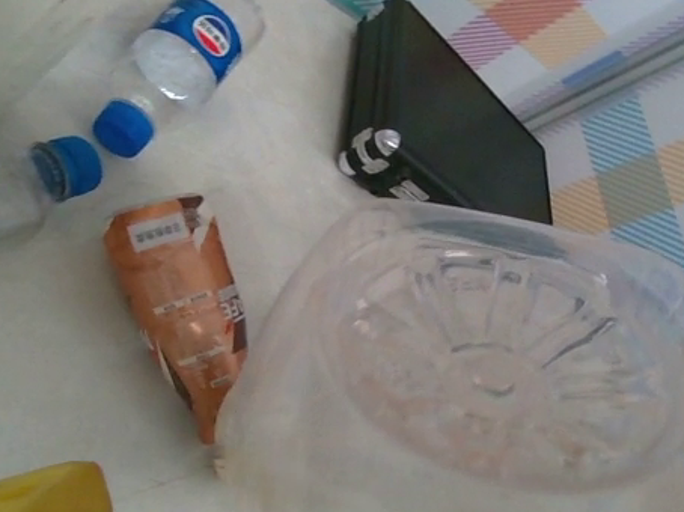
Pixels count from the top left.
greater camera distance (pixel (475,20), pixel (65,12)) ... pixel (475,20)
depth order pixel (95,160) vs pixel (180,17) - farther ... pixel (180,17)
pixel (42,201) depth estimate (cm) ... 29.4
pixel (131,205) camera range (cm) ... 36.9
pixel (128,121) camera range (cm) ... 34.9
